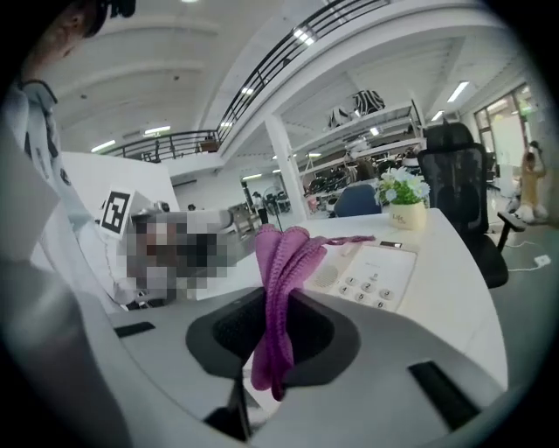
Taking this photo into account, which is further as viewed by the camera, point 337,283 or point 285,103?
point 285,103

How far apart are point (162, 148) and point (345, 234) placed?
477.8 centimetres

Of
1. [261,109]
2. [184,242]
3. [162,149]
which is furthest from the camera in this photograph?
[162,149]

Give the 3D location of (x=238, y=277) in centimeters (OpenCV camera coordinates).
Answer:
(-13.1, 18.4, 40.5)

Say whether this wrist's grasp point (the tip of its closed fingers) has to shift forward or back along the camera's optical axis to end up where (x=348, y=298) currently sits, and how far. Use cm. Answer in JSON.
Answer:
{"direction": "forward", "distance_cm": 5.3}

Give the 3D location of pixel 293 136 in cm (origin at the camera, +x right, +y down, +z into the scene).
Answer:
(45.1, -250.8, 349.4)

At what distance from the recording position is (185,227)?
14.1 cm

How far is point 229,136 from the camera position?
3002 mm

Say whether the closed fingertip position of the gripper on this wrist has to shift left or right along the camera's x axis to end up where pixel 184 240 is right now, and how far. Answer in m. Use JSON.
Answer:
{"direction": "left", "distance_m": 0.110}

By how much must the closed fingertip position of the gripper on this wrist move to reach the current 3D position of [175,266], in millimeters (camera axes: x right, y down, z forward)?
(-136, 9, 45)

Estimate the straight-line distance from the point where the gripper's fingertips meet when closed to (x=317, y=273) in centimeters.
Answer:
16.1

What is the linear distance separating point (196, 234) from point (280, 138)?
2.471m

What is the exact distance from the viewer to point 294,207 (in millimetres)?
2486

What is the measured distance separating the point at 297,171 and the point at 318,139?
2.184 feet

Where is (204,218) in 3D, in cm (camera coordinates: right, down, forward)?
(-9.1, -0.4, 15.3)

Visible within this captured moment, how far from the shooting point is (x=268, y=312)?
8.8 cm

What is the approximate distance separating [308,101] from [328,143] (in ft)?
3.406

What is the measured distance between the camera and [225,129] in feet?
10.965

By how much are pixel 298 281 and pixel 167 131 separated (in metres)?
5.594

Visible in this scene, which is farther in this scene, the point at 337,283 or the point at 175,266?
the point at 337,283

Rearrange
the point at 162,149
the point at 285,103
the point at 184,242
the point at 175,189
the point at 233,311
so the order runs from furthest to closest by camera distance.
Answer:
the point at 175,189
the point at 162,149
the point at 285,103
the point at 184,242
the point at 233,311

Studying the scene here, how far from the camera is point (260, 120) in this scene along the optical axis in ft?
7.159

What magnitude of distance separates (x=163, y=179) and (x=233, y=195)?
328.5cm

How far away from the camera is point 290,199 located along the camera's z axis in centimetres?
247.9

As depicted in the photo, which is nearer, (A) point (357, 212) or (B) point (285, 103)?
(A) point (357, 212)

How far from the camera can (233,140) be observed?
3.055 meters

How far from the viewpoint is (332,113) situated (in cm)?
150.2
